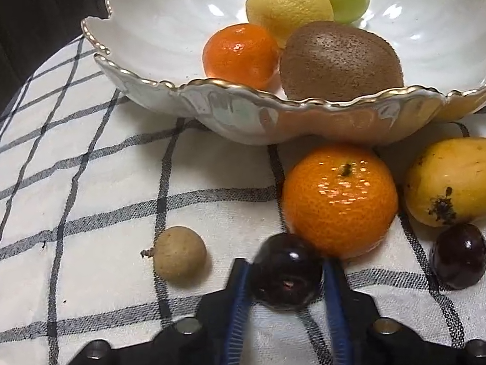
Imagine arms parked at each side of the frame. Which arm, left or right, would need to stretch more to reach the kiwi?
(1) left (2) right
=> (1)
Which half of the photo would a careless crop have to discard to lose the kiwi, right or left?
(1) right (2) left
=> (1)
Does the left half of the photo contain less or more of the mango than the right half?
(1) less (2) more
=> (1)
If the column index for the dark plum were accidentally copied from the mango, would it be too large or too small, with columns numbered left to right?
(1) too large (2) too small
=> (1)
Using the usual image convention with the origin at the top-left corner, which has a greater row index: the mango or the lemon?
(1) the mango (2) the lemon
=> (1)
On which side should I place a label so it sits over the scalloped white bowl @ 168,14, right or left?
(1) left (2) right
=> (1)
